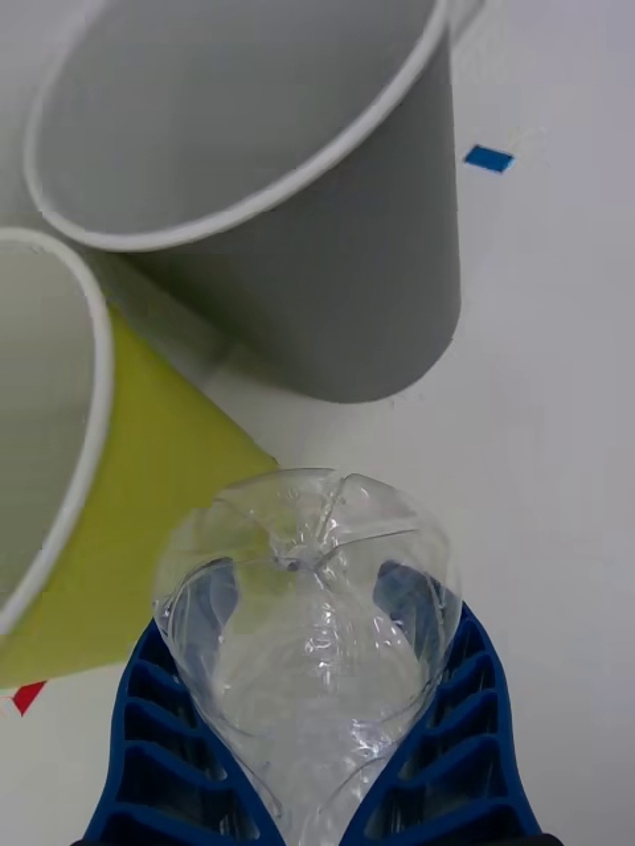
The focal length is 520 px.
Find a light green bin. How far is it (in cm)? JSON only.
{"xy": [125, 530], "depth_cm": 19.6}
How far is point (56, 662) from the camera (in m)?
0.204
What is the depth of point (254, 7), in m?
0.293
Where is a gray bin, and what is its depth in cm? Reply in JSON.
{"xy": [319, 224], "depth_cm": 19.5}
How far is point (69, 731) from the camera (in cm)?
38.6
